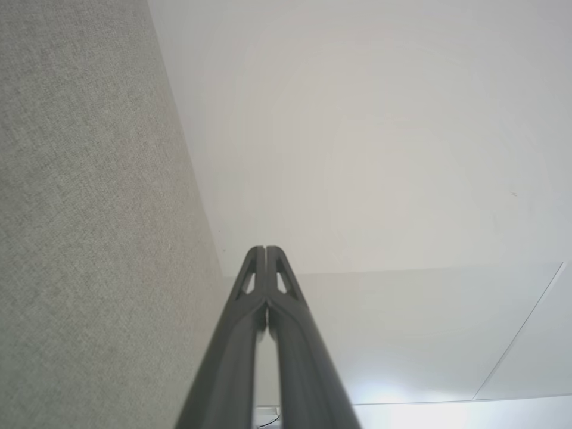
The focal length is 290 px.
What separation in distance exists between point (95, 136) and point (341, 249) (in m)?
0.658

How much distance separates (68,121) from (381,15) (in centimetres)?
48.8

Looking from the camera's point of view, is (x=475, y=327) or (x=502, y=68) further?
(x=475, y=327)

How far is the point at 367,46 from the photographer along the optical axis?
1.620 ft

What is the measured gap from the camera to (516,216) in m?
0.664

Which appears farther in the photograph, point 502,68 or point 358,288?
point 358,288

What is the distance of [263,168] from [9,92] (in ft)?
1.709

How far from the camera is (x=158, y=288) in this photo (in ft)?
0.892

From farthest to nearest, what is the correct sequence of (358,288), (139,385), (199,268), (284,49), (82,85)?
1. (358,288)
2. (284,49)
3. (199,268)
4. (139,385)
5. (82,85)

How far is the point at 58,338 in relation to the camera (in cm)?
15.9

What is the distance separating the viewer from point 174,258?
12.33 inches

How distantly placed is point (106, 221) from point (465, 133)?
23.58 inches

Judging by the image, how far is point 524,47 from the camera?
1.474ft

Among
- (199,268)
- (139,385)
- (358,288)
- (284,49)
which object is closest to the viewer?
(139,385)

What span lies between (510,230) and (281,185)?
53.9 cm

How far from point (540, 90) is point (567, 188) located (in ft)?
0.825

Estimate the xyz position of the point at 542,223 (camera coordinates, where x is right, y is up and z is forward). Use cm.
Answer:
(57.9, -2.0, 67.1)

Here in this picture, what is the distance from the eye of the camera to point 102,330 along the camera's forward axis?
0.195 metres

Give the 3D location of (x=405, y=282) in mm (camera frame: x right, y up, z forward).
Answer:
(331, -187, 833)

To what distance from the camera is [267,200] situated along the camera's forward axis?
2.272 ft

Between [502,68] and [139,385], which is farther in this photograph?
[502,68]

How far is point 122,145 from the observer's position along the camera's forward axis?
0.742 ft

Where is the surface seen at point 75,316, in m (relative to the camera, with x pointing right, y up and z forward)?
(-0.129, -0.063, 0.172)
